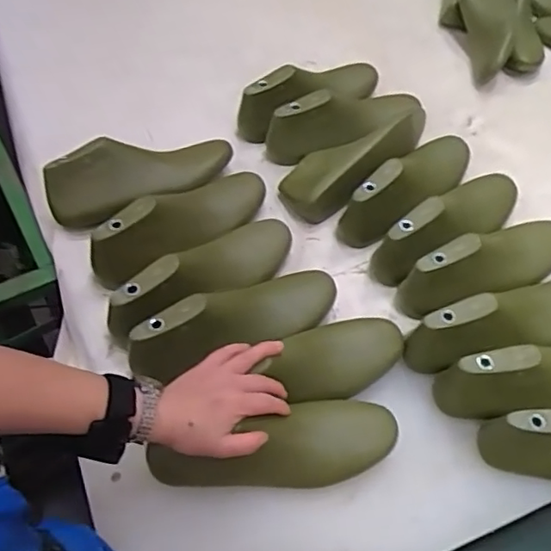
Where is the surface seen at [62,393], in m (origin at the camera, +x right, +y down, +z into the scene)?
(-0.175, 0.096, 0.481)

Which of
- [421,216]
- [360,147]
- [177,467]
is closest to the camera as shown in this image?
[177,467]

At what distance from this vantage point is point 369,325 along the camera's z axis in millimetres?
692

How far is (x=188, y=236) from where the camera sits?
2.518 feet

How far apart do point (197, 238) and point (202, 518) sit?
34.7 centimetres

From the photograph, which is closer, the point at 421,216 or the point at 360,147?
the point at 421,216

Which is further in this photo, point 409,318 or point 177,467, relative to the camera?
point 409,318

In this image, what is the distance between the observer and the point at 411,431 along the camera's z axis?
651 mm

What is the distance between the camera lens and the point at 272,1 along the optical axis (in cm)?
111.7

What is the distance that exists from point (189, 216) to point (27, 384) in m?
0.351

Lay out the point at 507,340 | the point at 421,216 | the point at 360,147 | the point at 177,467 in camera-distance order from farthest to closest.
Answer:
the point at 360,147
the point at 421,216
the point at 507,340
the point at 177,467

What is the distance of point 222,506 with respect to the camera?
622 mm

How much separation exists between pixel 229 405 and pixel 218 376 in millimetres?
32

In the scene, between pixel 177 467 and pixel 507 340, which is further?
pixel 507 340

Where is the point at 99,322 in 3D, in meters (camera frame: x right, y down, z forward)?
(-0.209, 0.056, 0.698)

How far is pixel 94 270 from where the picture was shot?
2.359 ft

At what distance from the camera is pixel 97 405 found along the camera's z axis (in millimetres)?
496

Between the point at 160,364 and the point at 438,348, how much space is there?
12.09 inches

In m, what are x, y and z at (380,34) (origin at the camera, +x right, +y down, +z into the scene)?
(0.193, -0.440, 1.075)

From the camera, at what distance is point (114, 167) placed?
29.69 inches

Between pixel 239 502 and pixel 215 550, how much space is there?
0.052m

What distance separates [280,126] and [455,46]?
45.3 centimetres

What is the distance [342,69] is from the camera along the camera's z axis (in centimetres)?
94.4
